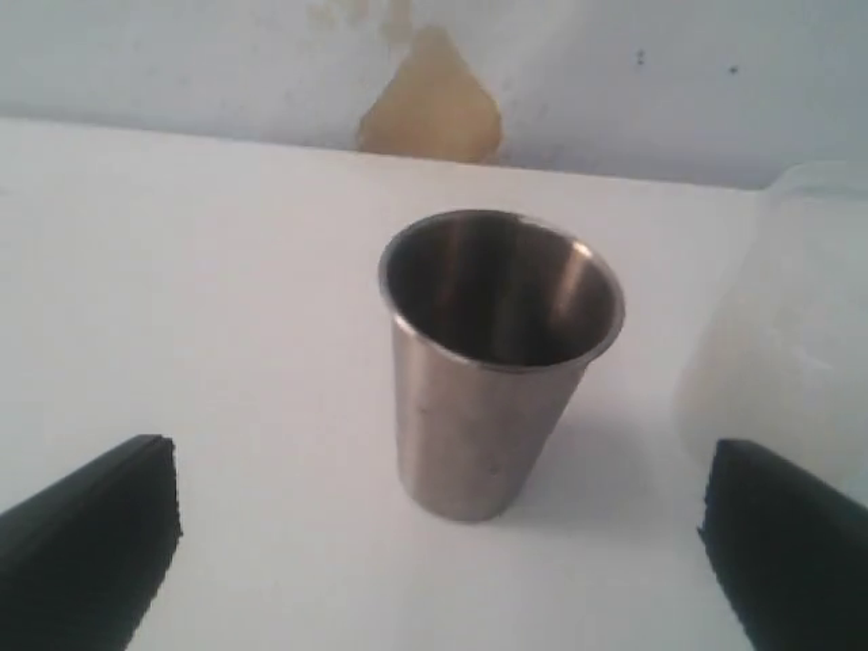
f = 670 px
* **the steel tumbler seen at <487, 395> horizontal offset from tool tip:** right: 1.6 cm
* **remaining TCP advance to the steel tumbler seen at <487, 395>:** 8.9 cm
